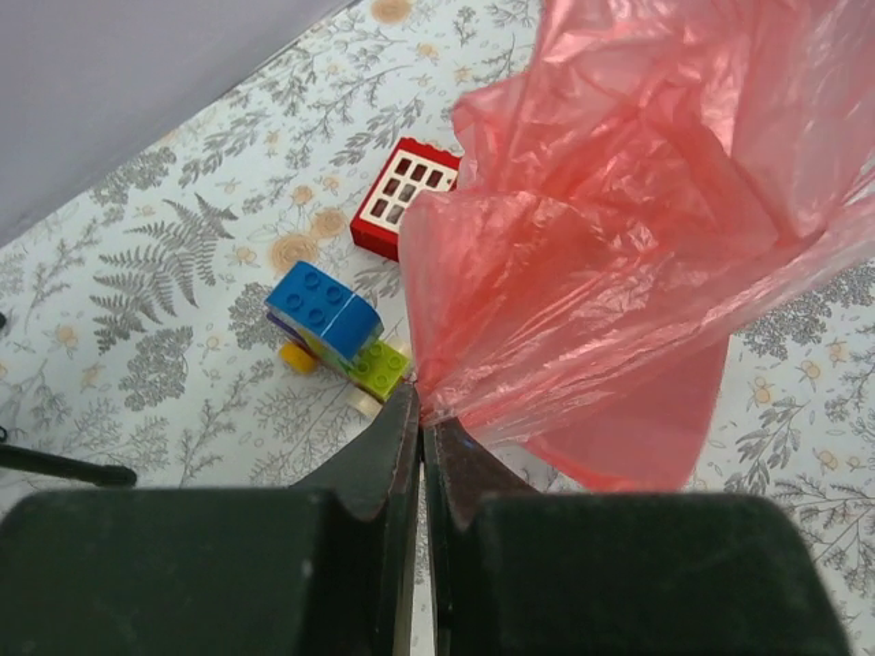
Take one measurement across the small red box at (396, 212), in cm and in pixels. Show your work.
Real span ≈ 10.1 cm
Edges: (374, 251), (435, 148)
Span in the image = sqrt((435 - 374)^2 + (251 - 148)^2) = 120 px
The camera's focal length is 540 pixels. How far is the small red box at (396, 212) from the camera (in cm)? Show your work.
Distance from the camera = focal length * real span / span in the image = 540 * 10.1 / 120 = 45.5 cm
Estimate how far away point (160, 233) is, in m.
0.460
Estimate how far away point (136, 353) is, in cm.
42.3
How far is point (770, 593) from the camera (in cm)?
3.0
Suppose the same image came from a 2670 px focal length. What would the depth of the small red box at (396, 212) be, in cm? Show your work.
Distance from the camera = focal length * real span / span in the image = 2670 * 10.1 / 120 = 224.7 cm
